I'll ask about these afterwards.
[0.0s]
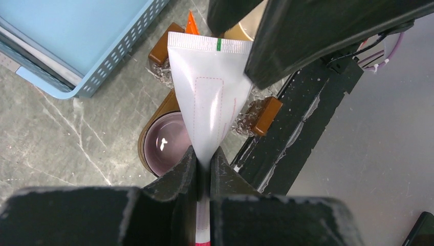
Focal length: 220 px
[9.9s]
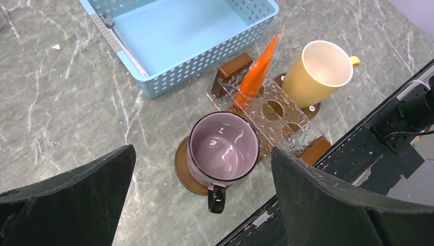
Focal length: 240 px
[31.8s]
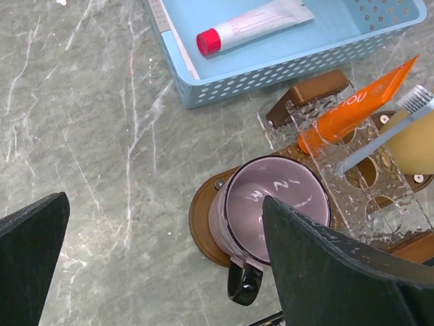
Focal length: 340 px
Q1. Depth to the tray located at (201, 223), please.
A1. 346 millimetres.

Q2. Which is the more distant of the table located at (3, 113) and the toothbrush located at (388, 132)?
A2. The table.

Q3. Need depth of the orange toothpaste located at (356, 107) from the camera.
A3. 289 millimetres.

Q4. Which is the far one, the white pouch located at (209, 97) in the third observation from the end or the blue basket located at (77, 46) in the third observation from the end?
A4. The blue basket.

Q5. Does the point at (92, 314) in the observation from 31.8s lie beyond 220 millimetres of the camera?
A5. Yes.

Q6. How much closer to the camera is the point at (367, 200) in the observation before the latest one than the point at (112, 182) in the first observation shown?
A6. 284 millimetres.

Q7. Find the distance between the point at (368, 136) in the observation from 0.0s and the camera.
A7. 477 millimetres.

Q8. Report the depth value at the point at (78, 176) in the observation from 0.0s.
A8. 342 millimetres.

